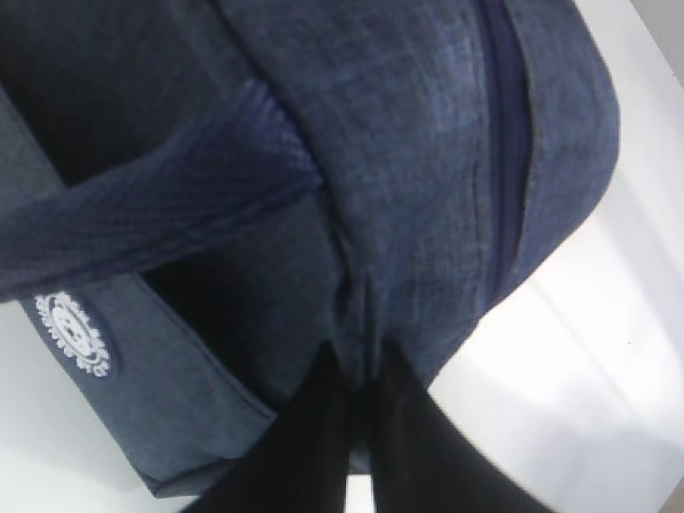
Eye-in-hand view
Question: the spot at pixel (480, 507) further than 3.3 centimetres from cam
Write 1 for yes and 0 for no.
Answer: 1

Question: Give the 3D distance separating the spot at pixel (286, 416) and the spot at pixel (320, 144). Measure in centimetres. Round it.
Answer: About 4 centimetres, straight-line.

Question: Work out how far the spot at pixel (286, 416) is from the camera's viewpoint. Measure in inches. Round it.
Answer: Its depth is about 3 inches.

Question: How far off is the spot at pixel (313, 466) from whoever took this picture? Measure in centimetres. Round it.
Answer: It's 8 centimetres away.

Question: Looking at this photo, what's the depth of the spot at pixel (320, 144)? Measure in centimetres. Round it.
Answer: 8 centimetres or so.

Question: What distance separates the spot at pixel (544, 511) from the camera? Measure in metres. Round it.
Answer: Estimated at 0.06 metres.

